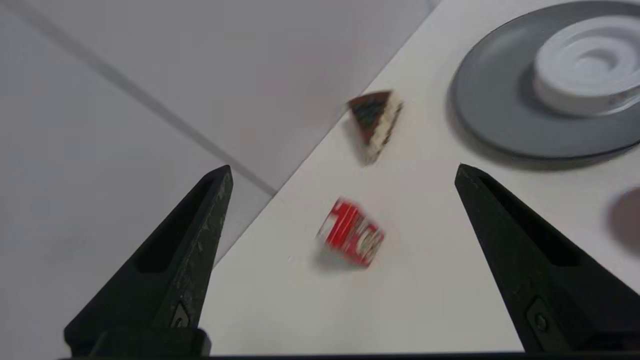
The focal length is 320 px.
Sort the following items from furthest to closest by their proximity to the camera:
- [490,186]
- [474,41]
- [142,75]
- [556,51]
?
[474,41]
[556,51]
[142,75]
[490,186]

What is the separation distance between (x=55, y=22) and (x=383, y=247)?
15.44 inches

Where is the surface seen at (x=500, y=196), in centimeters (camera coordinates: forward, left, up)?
(9.8, -5.6, -0.6)

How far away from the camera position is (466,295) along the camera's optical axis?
0.332 metres

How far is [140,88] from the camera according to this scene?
325 mm

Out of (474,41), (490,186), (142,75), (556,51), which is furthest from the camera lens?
(474,41)

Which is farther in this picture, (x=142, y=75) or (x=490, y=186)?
(x=142, y=75)

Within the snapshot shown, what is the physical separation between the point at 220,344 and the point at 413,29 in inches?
22.29

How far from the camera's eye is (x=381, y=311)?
365 mm

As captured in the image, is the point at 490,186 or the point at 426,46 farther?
the point at 426,46

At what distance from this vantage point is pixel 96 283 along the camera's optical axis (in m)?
0.398

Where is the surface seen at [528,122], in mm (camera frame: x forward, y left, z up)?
(371, -245, 64)

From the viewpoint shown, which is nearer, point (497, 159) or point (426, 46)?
point (497, 159)

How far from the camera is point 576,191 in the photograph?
1.077 feet

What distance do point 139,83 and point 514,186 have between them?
415 mm

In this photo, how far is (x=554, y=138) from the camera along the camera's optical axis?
34.9 cm

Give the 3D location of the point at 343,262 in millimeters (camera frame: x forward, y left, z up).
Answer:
(415, -35, -109)

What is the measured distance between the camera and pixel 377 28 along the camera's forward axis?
0.483 metres

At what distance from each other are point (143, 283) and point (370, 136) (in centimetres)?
38.7

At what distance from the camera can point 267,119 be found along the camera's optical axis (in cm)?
43.9

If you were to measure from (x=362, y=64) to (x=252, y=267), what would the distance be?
35.1cm

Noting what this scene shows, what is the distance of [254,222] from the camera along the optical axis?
51.6 centimetres

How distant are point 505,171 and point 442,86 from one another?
0.159 metres
